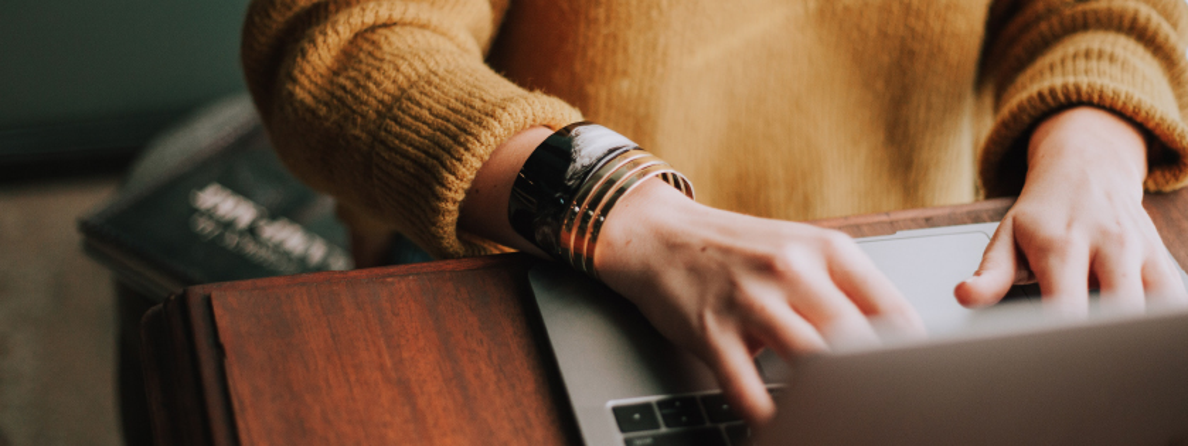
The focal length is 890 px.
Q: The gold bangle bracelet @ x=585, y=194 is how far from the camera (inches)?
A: Approx. 16.6in.
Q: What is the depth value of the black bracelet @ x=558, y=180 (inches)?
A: Approx. 16.8in.
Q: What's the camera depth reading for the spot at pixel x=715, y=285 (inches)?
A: Approx. 15.5in.
